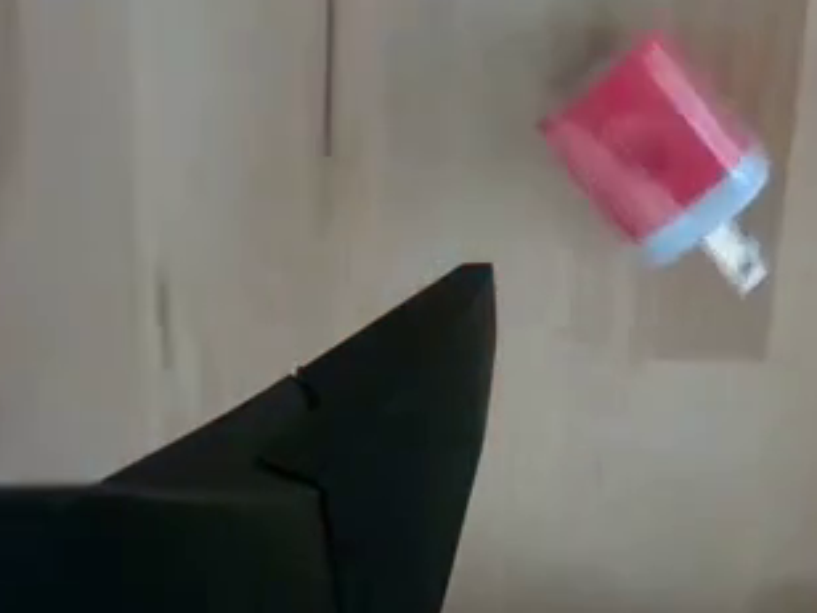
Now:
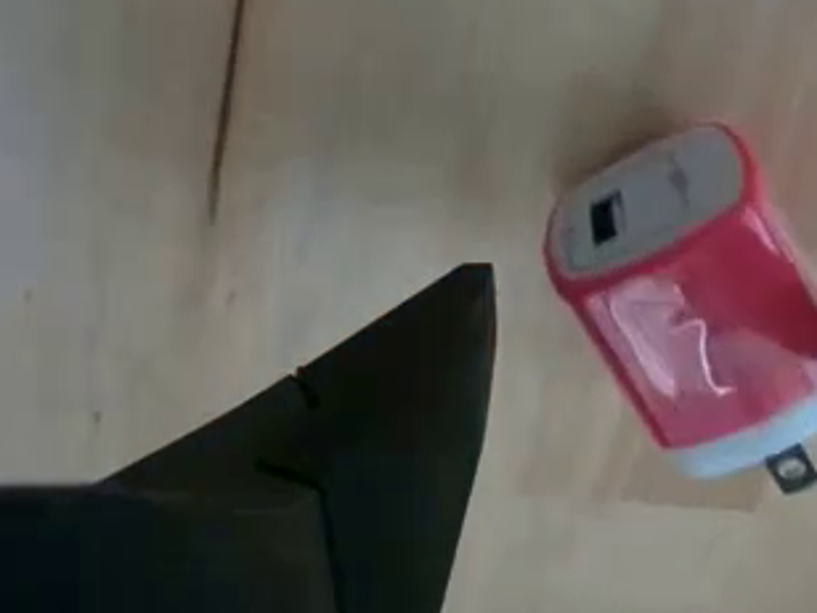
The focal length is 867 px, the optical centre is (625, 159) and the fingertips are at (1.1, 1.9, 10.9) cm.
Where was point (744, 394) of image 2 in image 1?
[672, 182]
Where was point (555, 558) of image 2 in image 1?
[609, 411]
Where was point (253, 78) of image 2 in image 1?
[345, 42]
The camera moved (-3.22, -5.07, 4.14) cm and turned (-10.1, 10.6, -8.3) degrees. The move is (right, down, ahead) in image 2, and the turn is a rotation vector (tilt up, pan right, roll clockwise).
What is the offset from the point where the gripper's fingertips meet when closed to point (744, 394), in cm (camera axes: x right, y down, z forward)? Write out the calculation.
In image 1: (672, 182)
Lens distortion: small
With the camera's turn undone = (672, 182) rotated by (10.1, -10.6, 8.3) degrees = (518, 23)
Shift in y = 23 - 394 = -371 px
Pixels from centre = 23 - 159 = -136 px
Depth = (focal length * move down - pixels from centre * move ahead) / shift = (867 * (-5.07) - (-136) * 4.14) / (-371) = (-4395.69 - (-563.04)) / (-371) = -3832.65 / (-371) = 10.3 cm
Right of the camera = (x - centre x) * depth / focal length = (744 - 625) * 10.3 / 867 = 1.4 cm
Down from the camera = (y - centre y) * depth / focal length = (394 - 159) * 10.3 / 867 = 2.8 cm
Offset = (right, down, depth) - fingertips = (1.4, 2.8, 10.3) - (1.1, 1.9, 10.9) = (0.3, 0.9, -0.6) cm
Is that point where the fingertips would close? yes
